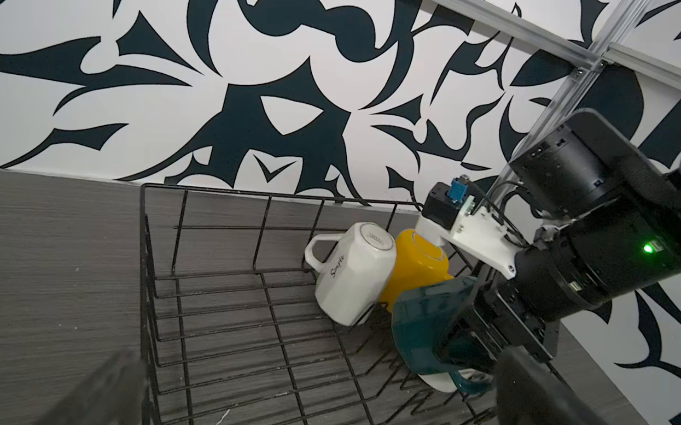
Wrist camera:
Prompt: Which is at a greater distance from the camera, pixel column 363, row 128 or pixel column 234, row 310?
Response: Pixel column 363, row 128.

Prompt: Tell me if pixel column 471, row 223 is nearer to the camera than 20 centimetres.
Response: No.

Prompt: depth of pixel column 155, row 74
A rough figure will do.
Response: ~50 centimetres.

Prompt: Checking: how far is pixel column 423, row 143 from my camera right now? A rough figure will do.
Response: ~79 centimetres.

